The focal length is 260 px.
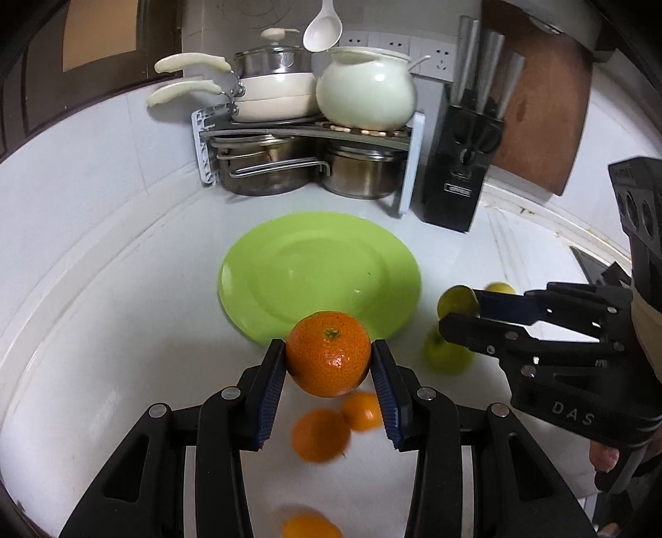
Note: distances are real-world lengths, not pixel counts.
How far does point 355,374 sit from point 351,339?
1.5 centimetres

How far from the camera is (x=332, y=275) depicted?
0.285m

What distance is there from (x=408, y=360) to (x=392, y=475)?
106 millimetres

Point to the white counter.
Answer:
(104, 352)

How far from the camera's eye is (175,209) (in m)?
0.406

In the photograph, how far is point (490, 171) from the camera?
0.439 meters

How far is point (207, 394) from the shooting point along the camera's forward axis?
0.184 metres

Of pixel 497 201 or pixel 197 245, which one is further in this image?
pixel 497 201

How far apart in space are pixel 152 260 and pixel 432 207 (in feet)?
1.420

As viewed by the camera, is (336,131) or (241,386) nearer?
(241,386)

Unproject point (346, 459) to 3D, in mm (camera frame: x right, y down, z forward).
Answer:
(13, 132, 154)

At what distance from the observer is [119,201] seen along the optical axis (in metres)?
0.300

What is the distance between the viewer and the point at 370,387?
197 millimetres

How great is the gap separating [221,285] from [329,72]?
319mm

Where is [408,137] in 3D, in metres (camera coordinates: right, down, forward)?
(0.122, -0.218, 0.329)

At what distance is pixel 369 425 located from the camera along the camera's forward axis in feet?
0.514

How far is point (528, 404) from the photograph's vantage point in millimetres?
63

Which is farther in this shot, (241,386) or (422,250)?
(422,250)
